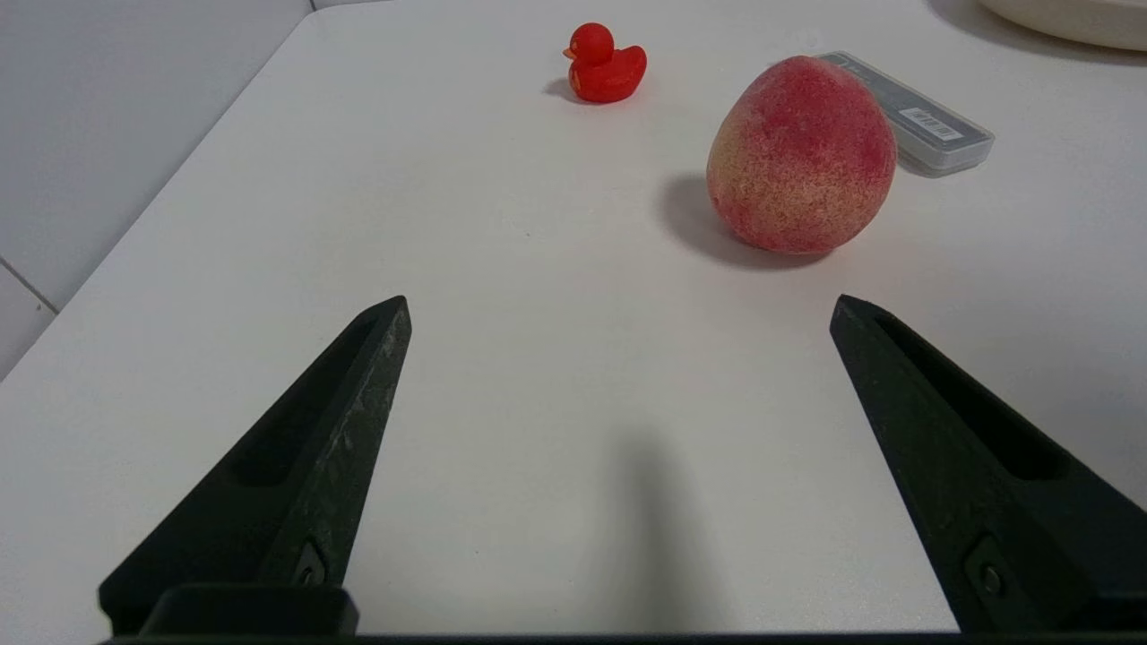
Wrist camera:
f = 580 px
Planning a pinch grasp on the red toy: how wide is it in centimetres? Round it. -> 5 centimeters.
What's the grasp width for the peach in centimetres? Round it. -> 7 centimeters.
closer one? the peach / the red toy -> The peach.
